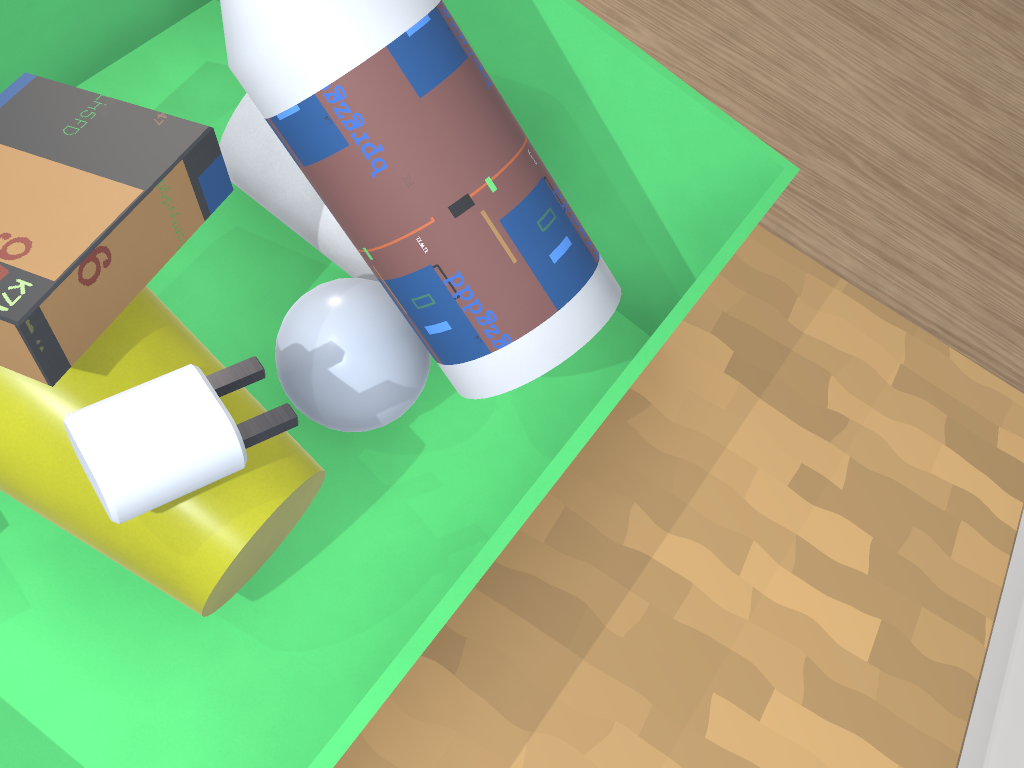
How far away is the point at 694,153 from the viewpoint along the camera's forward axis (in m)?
0.474

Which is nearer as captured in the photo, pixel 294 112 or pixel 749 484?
pixel 294 112

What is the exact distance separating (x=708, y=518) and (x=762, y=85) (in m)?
1.738

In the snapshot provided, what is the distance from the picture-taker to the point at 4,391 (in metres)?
0.365

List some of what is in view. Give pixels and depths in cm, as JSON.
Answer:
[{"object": "box", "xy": [90, 213], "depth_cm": 34.7}]

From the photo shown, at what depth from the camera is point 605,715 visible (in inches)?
17.93

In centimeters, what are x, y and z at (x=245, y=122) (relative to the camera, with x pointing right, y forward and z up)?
(-10.0, 47.2, 9.8)

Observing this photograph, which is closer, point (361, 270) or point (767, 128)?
point (361, 270)

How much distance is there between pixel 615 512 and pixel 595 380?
6.0 centimetres

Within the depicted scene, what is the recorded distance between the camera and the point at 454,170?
384 millimetres

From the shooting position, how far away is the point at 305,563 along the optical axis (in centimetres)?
44.4

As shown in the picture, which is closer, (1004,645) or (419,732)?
(419,732)

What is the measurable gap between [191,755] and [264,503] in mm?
91

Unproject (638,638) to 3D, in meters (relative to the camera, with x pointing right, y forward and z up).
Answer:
(0.048, 0.476, -0.097)

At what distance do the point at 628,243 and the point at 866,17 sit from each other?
2.001 meters

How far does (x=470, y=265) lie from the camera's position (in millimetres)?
394

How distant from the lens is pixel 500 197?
0.392m

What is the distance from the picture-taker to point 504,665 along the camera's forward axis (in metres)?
0.453
